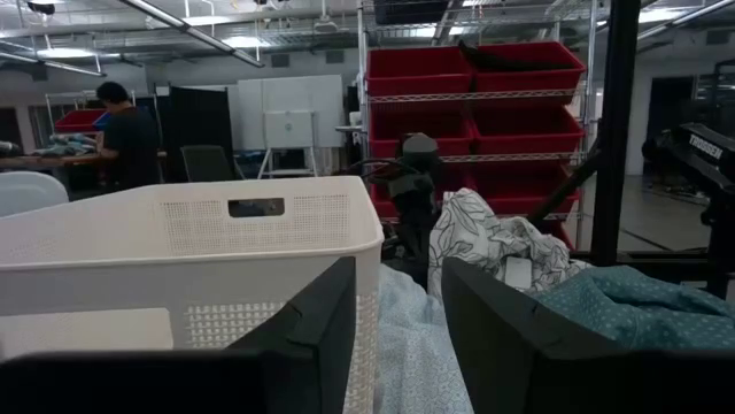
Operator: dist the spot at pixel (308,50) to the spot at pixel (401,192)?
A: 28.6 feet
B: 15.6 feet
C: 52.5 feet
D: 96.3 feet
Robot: B: 15.6 feet
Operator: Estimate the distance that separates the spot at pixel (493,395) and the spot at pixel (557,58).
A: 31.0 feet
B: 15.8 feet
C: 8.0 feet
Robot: C: 8.0 feet
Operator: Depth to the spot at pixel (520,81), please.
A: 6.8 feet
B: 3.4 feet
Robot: A: 6.8 feet
